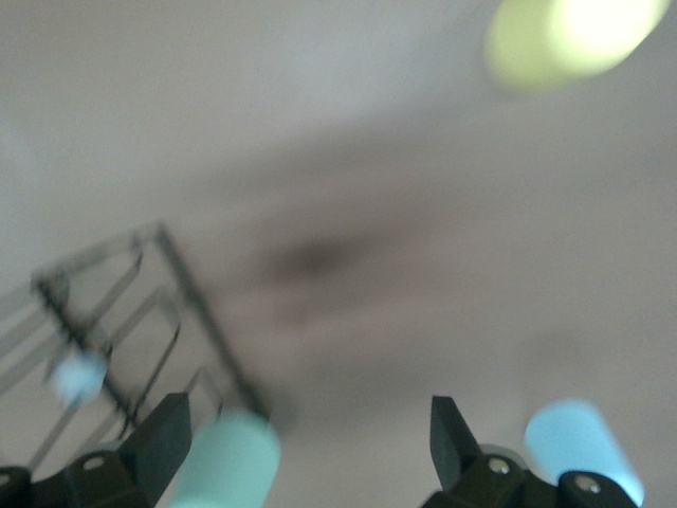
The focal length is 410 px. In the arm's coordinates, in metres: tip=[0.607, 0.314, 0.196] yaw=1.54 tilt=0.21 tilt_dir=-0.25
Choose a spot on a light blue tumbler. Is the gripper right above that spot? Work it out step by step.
Light blue tumbler: at (229, 468)
Where the gripper would land: (336, 252)
Gap right in the image ≈ -0.081 m
Gap up in the image ≈ -0.149 m
Image right, in the arm's axes = (cos(yaw), sin(yaw)) = (cos(1.54), sin(1.54)) = (0.031, 1.000)
Image up, in the arm's axes = (-sin(yaw), cos(yaw)) = (-1.000, 0.031)
Move = gap right × image right + gap up × image up = -0.081 × (0.031, 1.000) + (-0.149) × (-1.000, 0.031) = (0.146, -0.086) m
New position = tip + move = (0.607, 0.314) + (0.146, -0.086) = (0.753, 0.228) m
Length of the move = √(0.146² + (-0.086)²) = 0.169 m
Lined up (within 0.02 m)? 0.169 ≥ 0.02, so no
